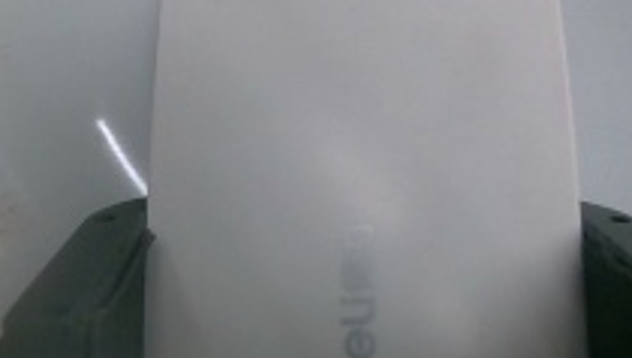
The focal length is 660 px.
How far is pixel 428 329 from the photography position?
8.4 centimetres

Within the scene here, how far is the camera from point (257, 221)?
0.288ft

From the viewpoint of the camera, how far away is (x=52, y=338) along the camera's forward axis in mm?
66

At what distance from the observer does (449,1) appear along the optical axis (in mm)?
96

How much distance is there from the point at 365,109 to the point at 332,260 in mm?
21

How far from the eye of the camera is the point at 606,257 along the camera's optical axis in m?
0.08

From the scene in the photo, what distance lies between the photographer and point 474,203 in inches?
3.46

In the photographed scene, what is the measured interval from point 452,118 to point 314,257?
2.7 cm

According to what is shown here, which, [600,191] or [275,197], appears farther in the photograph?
[600,191]

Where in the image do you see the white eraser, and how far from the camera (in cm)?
(365, 218), 8.7 cm

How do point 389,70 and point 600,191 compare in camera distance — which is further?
point 600,191

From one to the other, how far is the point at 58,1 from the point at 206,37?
1.93 inches

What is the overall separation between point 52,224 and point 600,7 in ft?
0.37

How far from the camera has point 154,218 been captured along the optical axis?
0.291 ft

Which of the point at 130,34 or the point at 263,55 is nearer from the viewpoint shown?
the point at 263,55

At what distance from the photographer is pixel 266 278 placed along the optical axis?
3.38 inches

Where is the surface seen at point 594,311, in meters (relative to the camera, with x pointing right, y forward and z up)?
(0.035, 0.084, -0.017)

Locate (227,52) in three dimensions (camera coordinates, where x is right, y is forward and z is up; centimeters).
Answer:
(-1.3, 9.4, 1.8)
